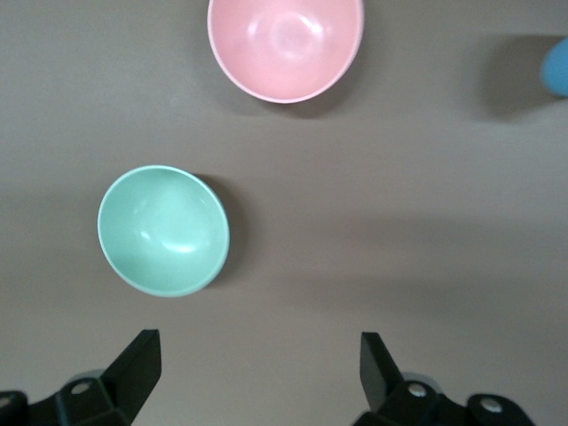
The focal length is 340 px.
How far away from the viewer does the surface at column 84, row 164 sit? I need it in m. 0.39 m.
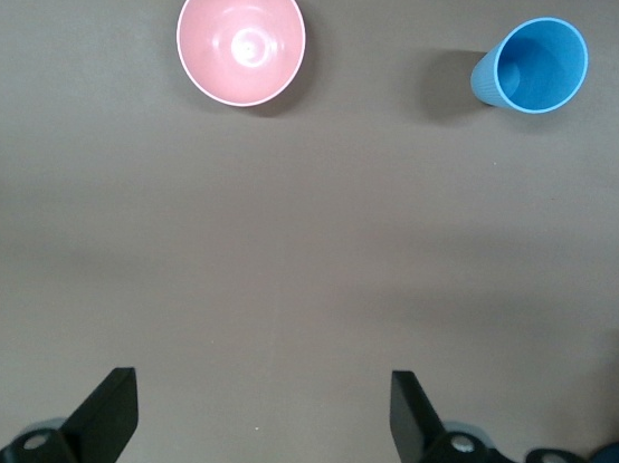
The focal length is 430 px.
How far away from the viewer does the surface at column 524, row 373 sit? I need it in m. 0.58 m.
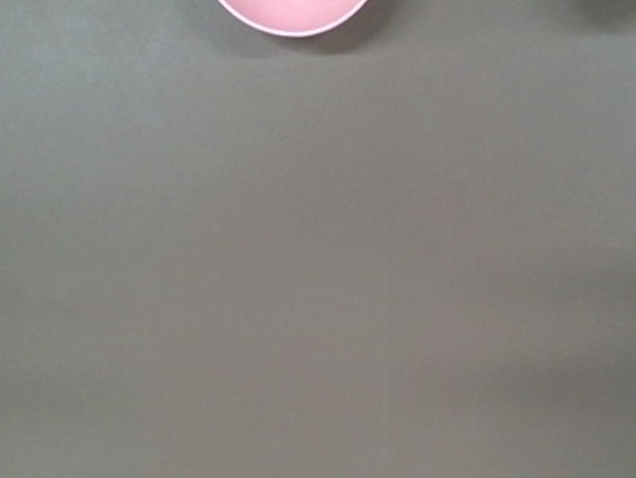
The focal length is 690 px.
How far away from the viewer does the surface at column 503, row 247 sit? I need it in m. 0.56 m.
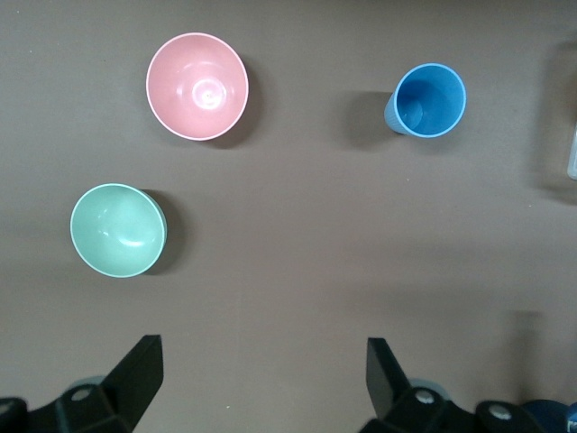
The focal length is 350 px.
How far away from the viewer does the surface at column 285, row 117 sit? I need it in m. 0.51 m.
